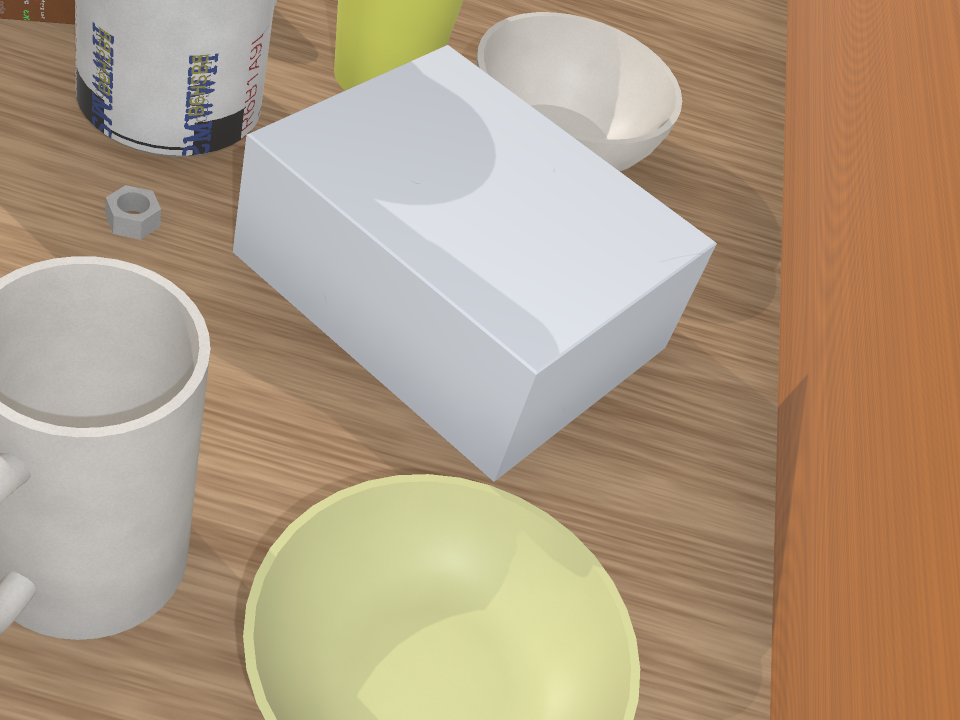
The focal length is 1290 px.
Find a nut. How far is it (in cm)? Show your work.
Location: (133, 203)
Edge pixels: (106, 207), (160, 217)
Span in the image = √((160 − 106)² + (217 − 207)²) = 55 px
Actual span ≈ 2.1 cm
Depth = focal length × actual span ÷ span in the image = 1290 × 2.1 ÷ 55 = 49.3 cm
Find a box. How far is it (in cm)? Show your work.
Location: (465, 252)
Edge pixels: (312, 105), (624, 379)
Span in the image = √((624 − 312)² + (379 − 105)²) = 415 px
Actual span ≈ 16.4 cm
Depth = focal length × actual span ÷ span in the image = 1290 × 16.4 ÷ 415 = 51.0 cm
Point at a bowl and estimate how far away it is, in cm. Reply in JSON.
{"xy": [586, 81], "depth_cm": 63.9}
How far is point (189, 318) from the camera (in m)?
0.36
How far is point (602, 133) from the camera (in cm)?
63.3
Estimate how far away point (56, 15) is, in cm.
59.7
